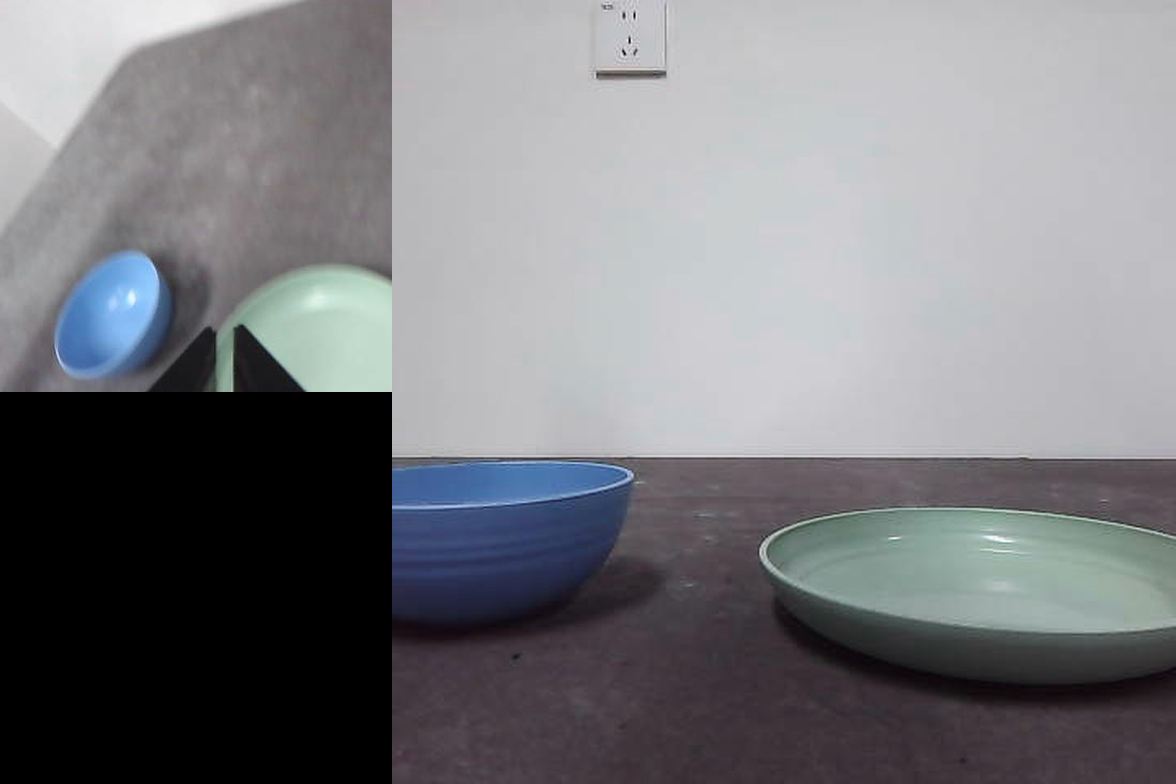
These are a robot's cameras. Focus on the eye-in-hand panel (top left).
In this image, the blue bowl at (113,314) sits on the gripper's left.
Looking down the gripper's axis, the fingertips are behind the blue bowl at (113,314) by 14.5 inches.
